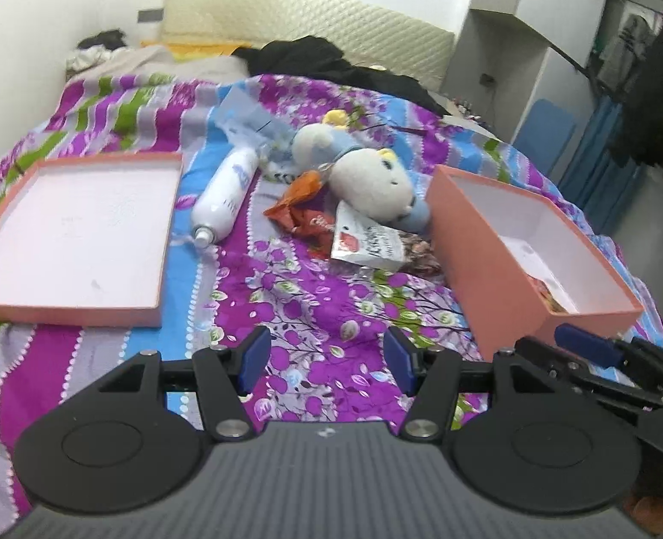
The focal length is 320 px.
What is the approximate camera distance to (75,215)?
0.357 metres

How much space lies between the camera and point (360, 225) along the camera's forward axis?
461 mm

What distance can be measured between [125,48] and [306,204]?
5.670ft

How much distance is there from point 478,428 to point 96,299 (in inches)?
14.40

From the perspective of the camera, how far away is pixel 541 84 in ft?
4.750

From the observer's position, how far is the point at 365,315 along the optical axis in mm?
356

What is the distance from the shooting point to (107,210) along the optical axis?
1.262 feet

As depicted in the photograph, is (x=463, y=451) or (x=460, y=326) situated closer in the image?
(x=463, y=451)

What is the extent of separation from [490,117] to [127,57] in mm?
2231

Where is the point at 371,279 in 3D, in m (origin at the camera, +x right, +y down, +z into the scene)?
(0.053, 0.013, 0.420)

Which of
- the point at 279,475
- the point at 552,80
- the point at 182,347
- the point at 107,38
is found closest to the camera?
the point at 279,475

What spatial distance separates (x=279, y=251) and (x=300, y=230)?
4.9cm

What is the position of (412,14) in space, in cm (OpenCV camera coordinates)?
(53.0, -163.8, 152.7)

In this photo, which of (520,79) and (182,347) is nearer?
(182,347)

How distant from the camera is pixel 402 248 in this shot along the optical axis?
43.7 cm

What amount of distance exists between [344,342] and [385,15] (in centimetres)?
201.4

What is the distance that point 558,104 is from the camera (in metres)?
1.551

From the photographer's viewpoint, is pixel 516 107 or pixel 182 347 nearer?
pixel 182 347

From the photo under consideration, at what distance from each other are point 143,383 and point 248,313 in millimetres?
259

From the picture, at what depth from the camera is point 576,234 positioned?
0.496 metres

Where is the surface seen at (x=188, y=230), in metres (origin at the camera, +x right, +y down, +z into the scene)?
(-0.192, -0.051, 0.399)

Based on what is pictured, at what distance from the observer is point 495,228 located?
2.021ft

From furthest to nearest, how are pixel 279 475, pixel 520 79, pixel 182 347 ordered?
pixel 520 79 → pixel 182 347 → pixel 279 475
